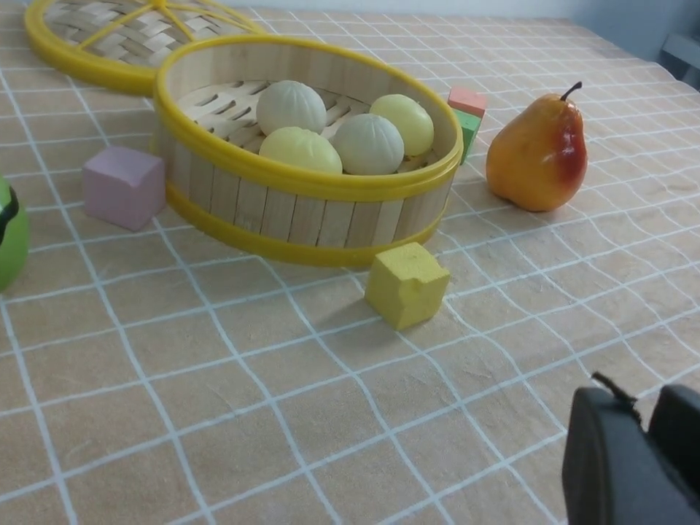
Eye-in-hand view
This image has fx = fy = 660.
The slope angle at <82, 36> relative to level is 16°.
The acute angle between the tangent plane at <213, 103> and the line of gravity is 87°.
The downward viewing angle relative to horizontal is 35°.
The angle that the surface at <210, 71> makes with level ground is 86°.
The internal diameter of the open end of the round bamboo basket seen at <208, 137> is 0.218 meters.
